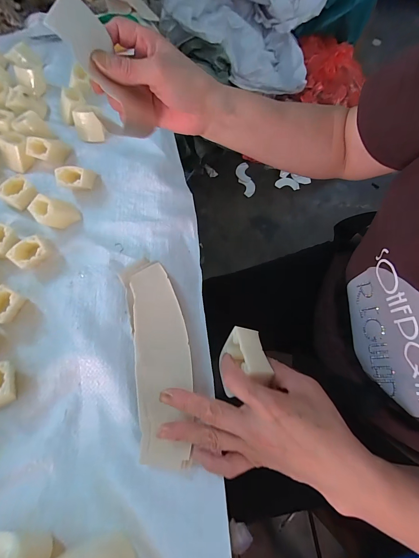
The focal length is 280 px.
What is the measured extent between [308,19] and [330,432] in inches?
55.11

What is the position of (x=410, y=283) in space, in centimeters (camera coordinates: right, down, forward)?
(16.8, 0.3, 22.4)

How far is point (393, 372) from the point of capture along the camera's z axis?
0.257 m

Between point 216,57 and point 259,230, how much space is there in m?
0.629

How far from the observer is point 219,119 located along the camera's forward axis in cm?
27.3

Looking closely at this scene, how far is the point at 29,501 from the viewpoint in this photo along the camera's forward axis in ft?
0.893

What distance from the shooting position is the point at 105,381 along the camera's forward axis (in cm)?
29.5

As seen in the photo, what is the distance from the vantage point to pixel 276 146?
0.312 meters

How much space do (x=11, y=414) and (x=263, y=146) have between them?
38.2 cm

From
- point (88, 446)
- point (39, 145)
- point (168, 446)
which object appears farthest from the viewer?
point (39, 145)

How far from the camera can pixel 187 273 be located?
342mm

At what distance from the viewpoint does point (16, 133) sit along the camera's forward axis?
387 mm

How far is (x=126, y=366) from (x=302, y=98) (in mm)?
1211

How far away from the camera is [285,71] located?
1.008 meters

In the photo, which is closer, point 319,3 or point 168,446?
point 168,446

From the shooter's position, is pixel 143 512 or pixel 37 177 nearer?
pixel 143 512

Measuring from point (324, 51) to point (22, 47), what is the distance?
3.617 feet

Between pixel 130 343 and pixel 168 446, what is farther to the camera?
pixel 130 343

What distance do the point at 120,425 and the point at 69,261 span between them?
190 millimetres

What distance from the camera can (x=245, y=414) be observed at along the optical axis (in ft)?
0.782

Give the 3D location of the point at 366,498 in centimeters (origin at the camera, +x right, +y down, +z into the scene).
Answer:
(12.1, 16.5, 21.8)

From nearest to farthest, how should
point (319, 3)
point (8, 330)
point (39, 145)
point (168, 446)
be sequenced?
point (168, 446)
point (8, 330)
point (39, 145)
point (319, 3)

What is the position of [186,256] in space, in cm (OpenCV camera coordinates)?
(-2.8, -3.0, 35.2)
